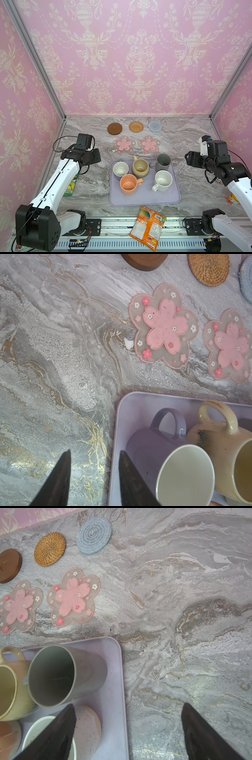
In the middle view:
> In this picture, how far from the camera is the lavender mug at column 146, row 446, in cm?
21.6
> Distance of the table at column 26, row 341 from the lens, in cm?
18.5
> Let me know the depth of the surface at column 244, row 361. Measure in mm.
383
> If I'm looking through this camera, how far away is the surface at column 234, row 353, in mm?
370
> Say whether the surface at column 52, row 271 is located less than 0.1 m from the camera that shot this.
no
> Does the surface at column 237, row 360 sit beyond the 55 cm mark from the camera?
no
